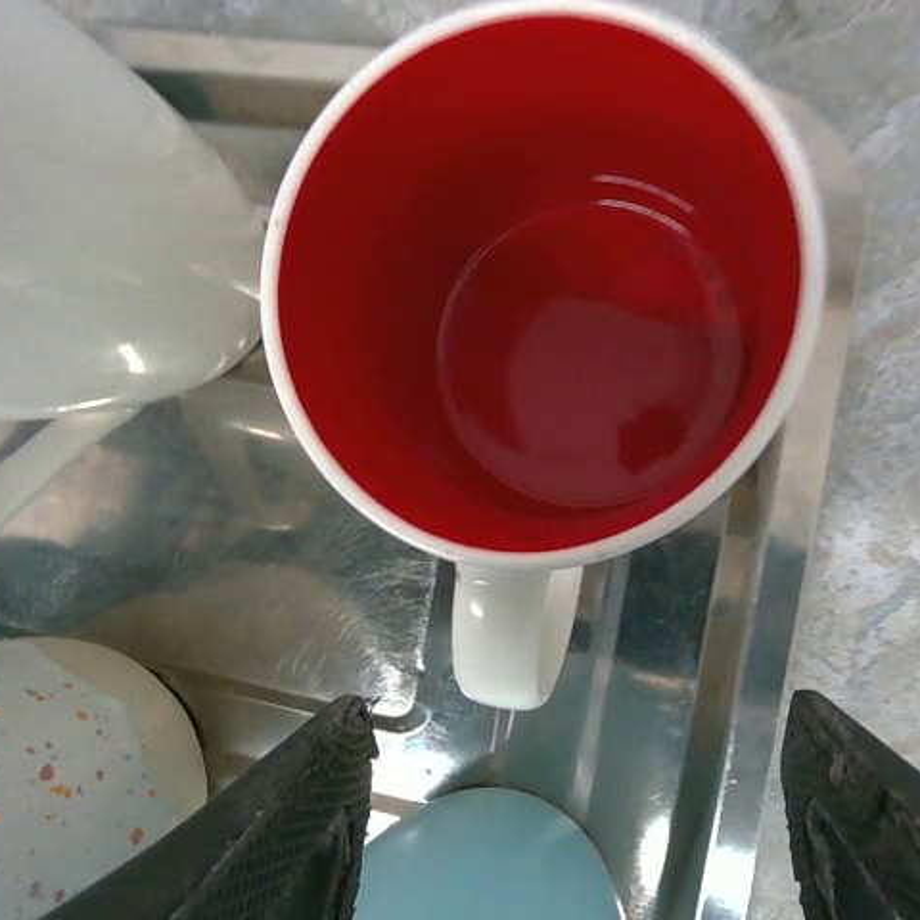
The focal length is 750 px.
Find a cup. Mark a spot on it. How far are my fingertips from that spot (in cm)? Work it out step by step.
Where the fingertips would meet: pixel (579, 735), depth ≈ 9.5 cm
Cup: pixel (545, 267), depth ≈ 17.7 cm
Forward = object depth - fingertip depth = 17.7 - 9.5 = 8.2 cm
Right of the fingertips ≈ -0.6 cm
Down from the fingertips ≈ -8.0 cm
Total distance = sqrt(forward^2 + right^2 + down^2) = sqrt(8.2^2 + (-0.6)^2 + (-8.0)^2) = 11.5 cm
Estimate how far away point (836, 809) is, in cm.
7.6
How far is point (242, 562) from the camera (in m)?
0.20
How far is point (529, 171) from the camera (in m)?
0.15
